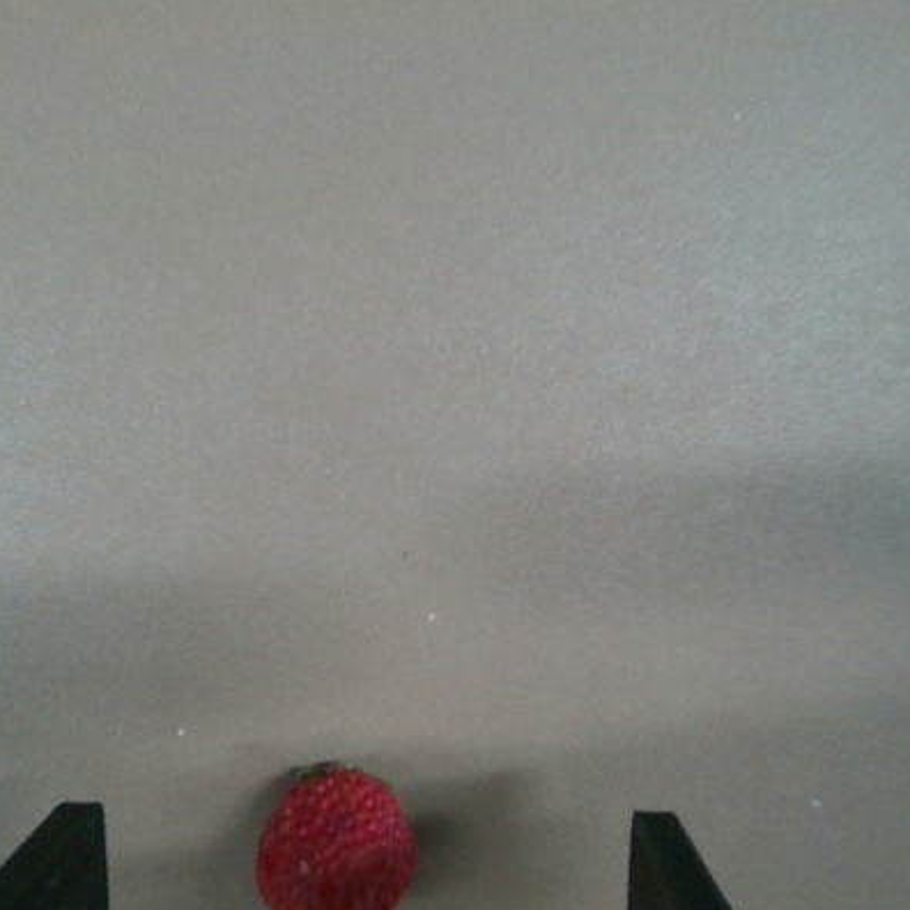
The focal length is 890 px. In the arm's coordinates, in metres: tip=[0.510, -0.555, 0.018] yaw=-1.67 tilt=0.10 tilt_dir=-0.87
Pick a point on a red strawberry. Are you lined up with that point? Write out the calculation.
Red strawberry: at (338, 849)
Spot straight below the gripper: (369, 851)
Gap right in the picture ≈ -0.005 m
Gap up in the picture ≈ 0.000 m
Picture right, in the arm's axes = (cos(yaw), sin(yaw)) = (cos(-1.67), sin(-1.67)) = (-0.099, -0.995)
Picture up, in the arm's axes = (-sin(yaw), cos(yaw)) = (0.995, -0.099)
Move = gap right * picture right + gap up * picture up = -0.005 * (-0.099, -0.995) + 0.000 * (0.995, -0.099) = (0.000, 0.005) m
New position = tip + move = (0.510, -0.555) + (0.000, 0.005) = (0.510, -0.550) m
Length of the move = sqrt(0.000^2 + 0.005^2) = 0.005 m
Lined up (within 0.02 m)? 0.005 < 0.02, so yes
